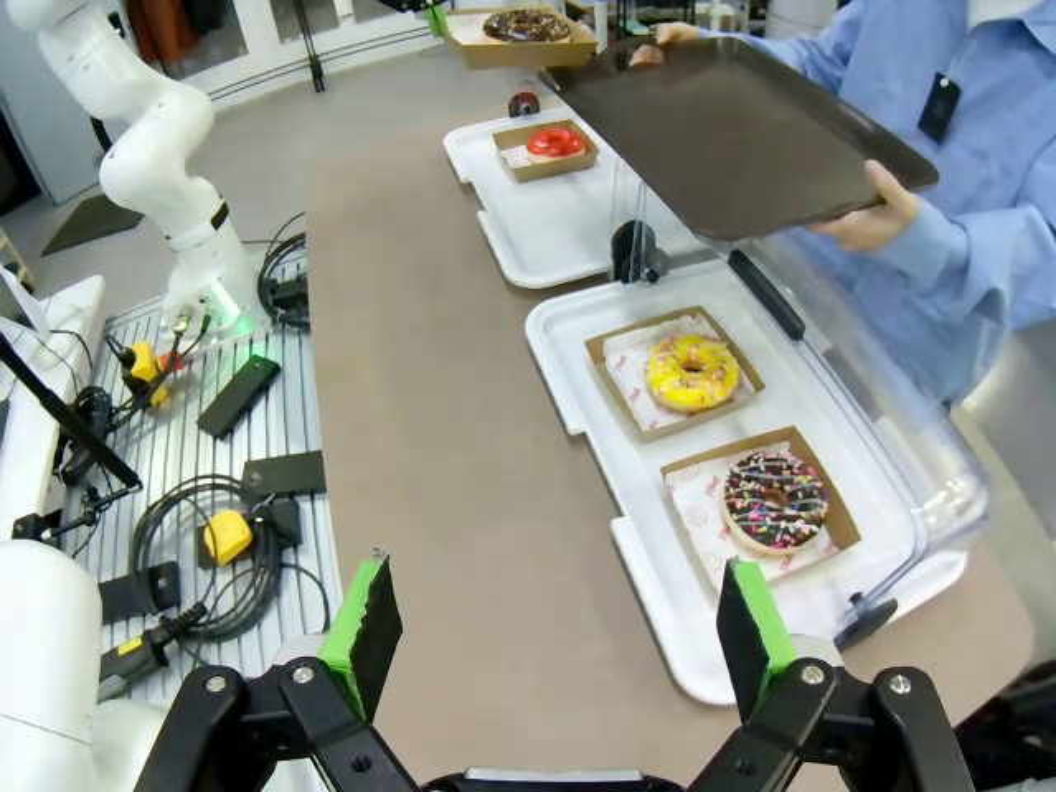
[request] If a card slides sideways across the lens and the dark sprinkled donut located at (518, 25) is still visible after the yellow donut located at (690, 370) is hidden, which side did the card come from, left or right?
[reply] right
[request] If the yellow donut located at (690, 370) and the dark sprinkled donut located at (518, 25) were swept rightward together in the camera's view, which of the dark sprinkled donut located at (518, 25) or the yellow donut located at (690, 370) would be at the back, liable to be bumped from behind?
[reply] the dark sprinkled donut
